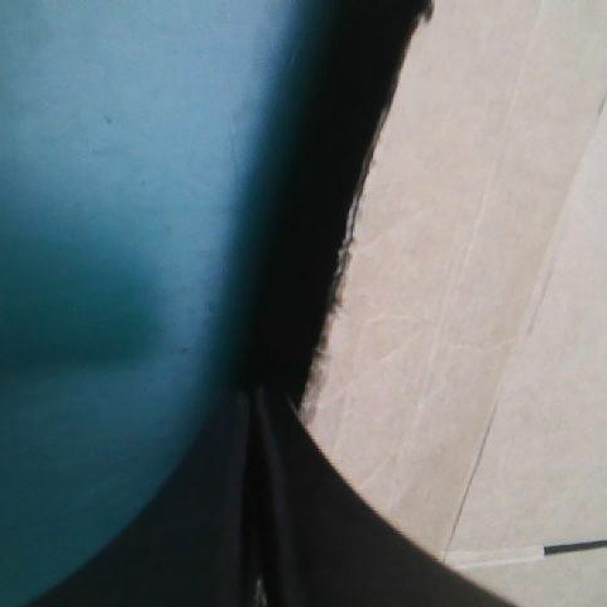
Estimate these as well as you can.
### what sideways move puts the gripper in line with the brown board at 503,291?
Right by 7.9 centimetres

